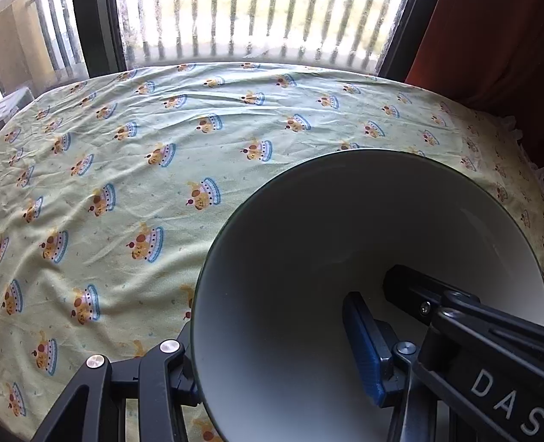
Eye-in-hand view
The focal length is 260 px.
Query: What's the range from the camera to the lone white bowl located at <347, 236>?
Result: 11.8 cm.
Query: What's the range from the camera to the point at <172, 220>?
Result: 24.7 cm.
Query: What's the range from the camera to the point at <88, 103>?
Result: 33.8 cm.
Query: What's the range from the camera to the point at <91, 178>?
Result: 26.3 cm.
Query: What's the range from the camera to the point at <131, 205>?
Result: 24.9 cm.
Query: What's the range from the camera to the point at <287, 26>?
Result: 161.3 cm.
